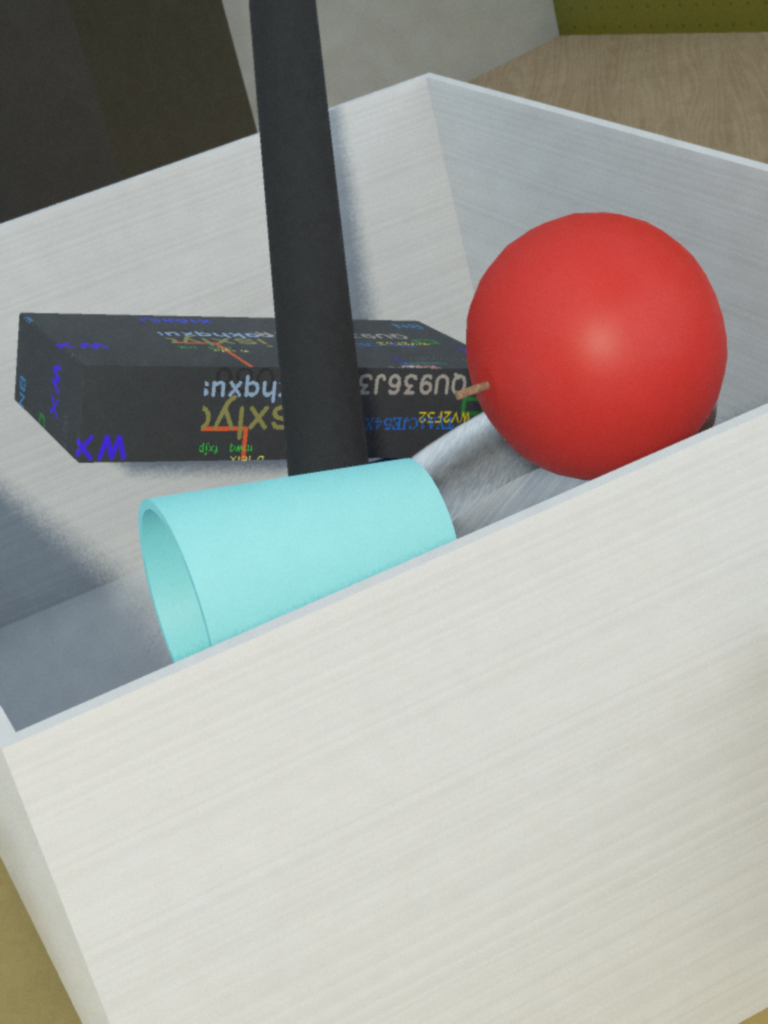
The box at x=221, y=386 is more remote from the camera than pixel x=454, y=867 by 22 cm.
In the comparison between the cup at x=280, y=545 and pixel x=425, y=664, the closer to the camera is pixel x=425, y=664.
The depth of pixel x=522, y=413 is 53 cm.
Of pixel x=317, y=421 and pixel x=153, y=749, the more distant from the viewpoint is pixel x=317, y=421.
The direct distance between the box at x=221, y=386 and pixel x=454, y=867 works out to 26 cm.
